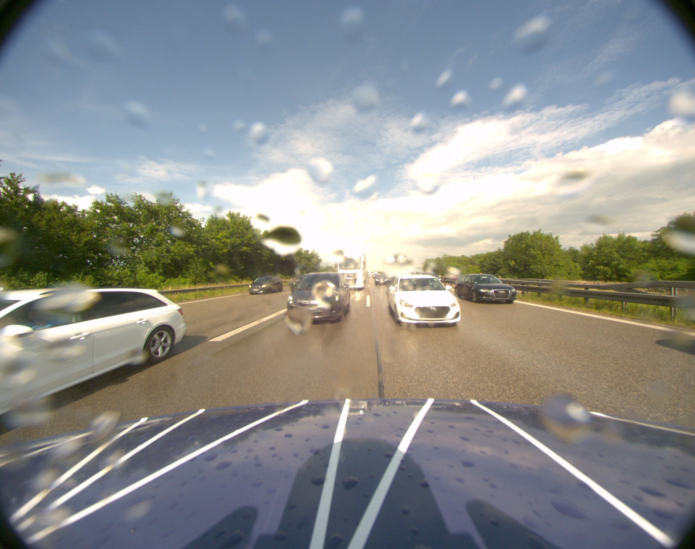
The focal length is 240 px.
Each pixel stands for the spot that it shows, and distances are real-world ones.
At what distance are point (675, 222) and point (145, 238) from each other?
5979cm

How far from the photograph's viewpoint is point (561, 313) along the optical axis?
9154 mm

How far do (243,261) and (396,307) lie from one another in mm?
31231

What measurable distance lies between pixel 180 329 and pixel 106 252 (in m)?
18.4

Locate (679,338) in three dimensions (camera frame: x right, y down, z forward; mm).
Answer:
(5870, 1090, 4328)

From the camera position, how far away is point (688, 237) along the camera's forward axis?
28452 mm

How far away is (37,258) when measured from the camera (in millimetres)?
14493

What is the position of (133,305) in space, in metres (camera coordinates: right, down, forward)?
(-3.77, 0.49, 4.26)

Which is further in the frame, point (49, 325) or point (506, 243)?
point (506, 243)

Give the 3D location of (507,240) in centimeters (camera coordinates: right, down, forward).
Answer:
(4017, -935, 6173)

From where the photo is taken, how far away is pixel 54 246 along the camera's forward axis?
14.6 m

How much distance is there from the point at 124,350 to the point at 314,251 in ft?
224

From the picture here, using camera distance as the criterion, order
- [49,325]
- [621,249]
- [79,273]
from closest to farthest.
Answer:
1. [49,325]
2. [79,273]
3. [621,249]

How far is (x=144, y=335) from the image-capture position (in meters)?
4.15

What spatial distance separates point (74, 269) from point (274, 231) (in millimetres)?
30908

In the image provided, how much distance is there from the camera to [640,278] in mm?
30583

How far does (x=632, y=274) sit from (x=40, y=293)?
5570 cm

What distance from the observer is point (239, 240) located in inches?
1148

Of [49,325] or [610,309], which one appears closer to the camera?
[49,325]

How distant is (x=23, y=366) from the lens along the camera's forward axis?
2620 mm

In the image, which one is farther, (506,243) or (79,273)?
(506,243)

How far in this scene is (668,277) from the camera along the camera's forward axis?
1064 inches

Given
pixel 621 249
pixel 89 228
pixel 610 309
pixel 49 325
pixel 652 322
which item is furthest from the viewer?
pixel 621 249
